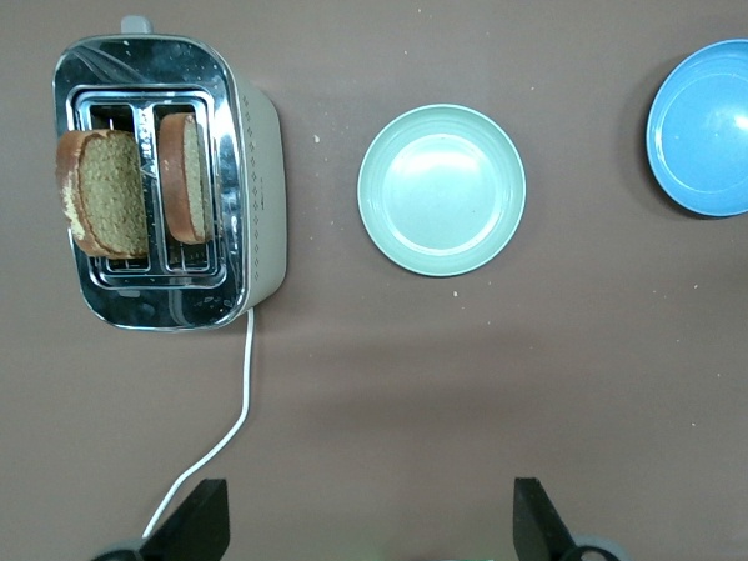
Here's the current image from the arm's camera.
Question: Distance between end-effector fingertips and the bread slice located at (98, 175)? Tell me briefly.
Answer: I estimate 0.36 m.

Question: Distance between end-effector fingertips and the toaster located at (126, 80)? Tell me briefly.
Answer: I estimate 0.40 m.

